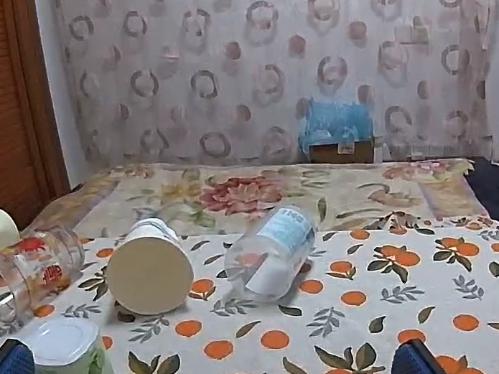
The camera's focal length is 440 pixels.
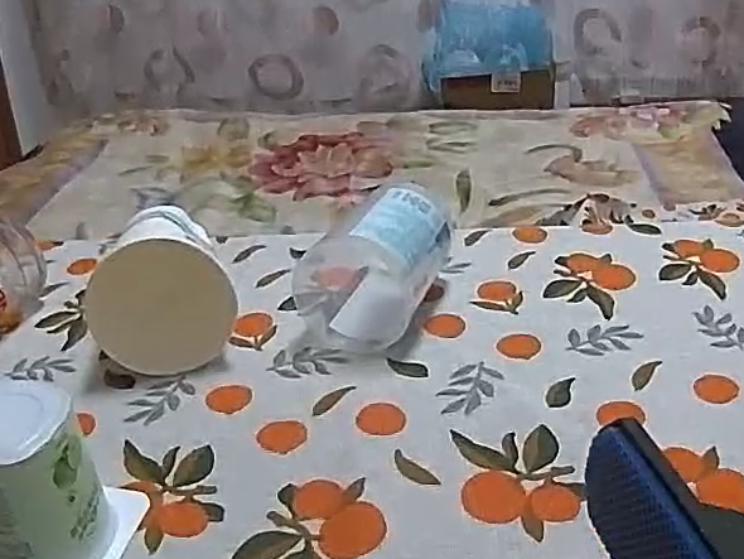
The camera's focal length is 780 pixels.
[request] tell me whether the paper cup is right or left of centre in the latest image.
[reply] left
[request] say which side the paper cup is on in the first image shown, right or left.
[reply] left
